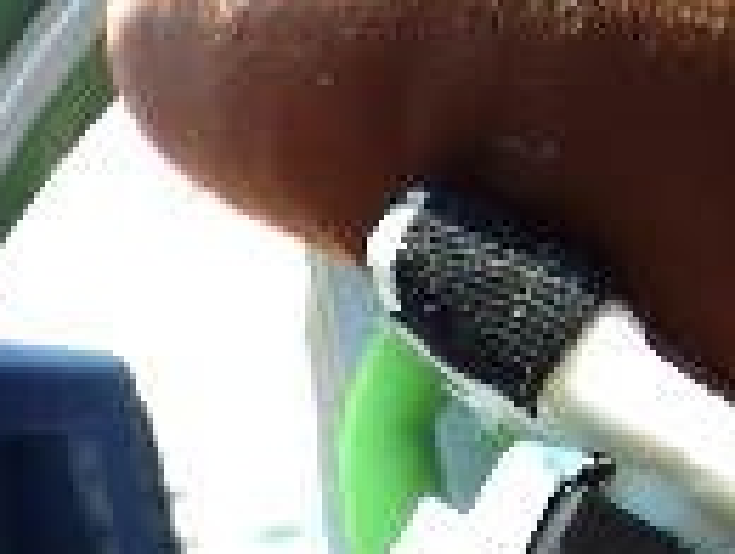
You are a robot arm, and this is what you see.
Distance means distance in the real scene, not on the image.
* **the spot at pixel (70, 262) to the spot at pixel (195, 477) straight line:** 154 millimetres
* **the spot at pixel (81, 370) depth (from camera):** 135 millimetres
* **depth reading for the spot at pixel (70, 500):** 158 millimetres
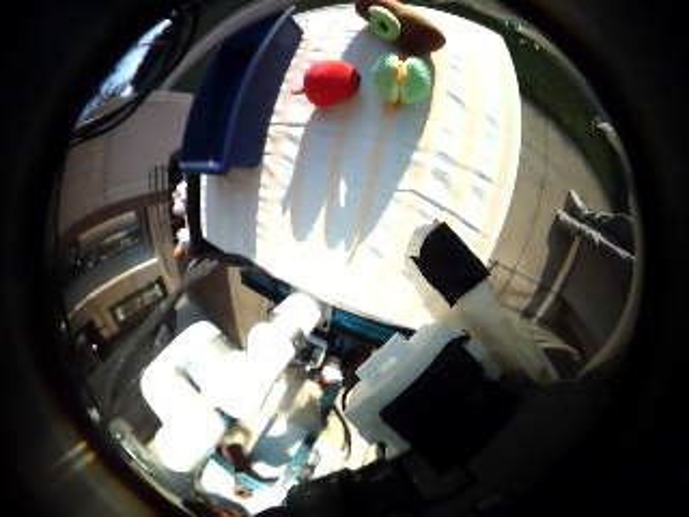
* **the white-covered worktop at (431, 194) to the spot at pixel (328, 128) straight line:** 197 millimetres
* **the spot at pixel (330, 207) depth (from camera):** 272 millimetres
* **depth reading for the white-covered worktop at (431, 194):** 214 millimetres
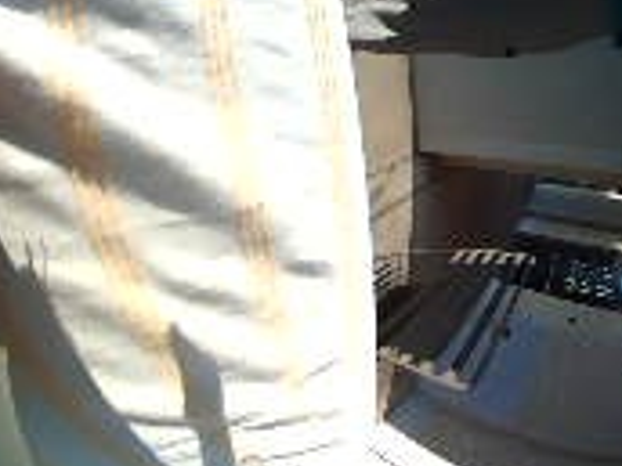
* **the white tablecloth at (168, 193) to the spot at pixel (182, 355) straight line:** 88 millimetres
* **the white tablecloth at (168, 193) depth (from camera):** 108 millimetres
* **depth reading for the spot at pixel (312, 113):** 143 millimetres
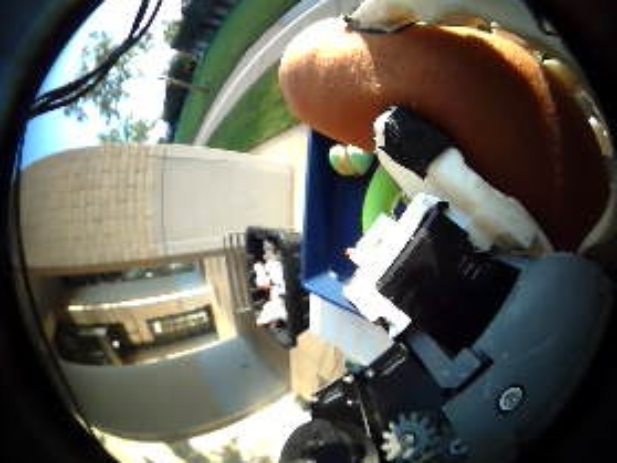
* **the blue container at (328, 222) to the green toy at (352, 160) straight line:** 168 millimetres
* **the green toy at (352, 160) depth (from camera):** 298 millimetres
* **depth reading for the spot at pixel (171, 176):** 954 millimetres
